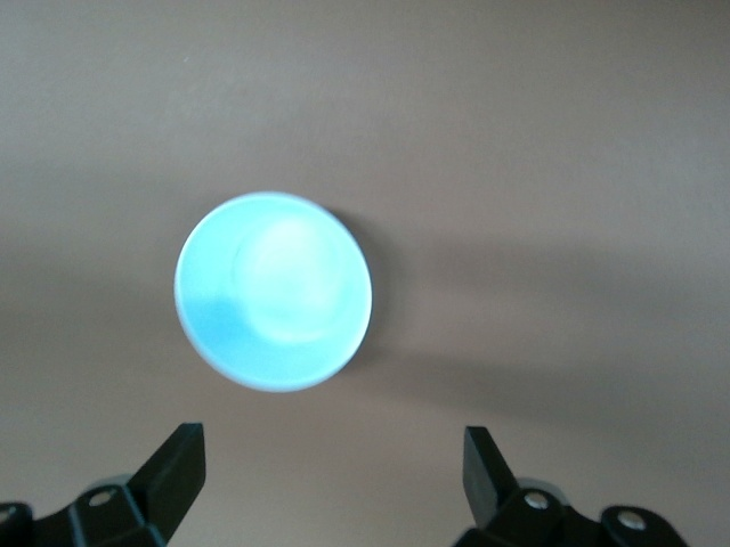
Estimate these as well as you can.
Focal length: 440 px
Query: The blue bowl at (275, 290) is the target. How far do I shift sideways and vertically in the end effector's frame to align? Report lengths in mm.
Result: Left by 51 mm, up by 33 mm.
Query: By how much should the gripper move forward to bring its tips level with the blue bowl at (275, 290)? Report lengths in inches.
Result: Approximately 5.7 in.
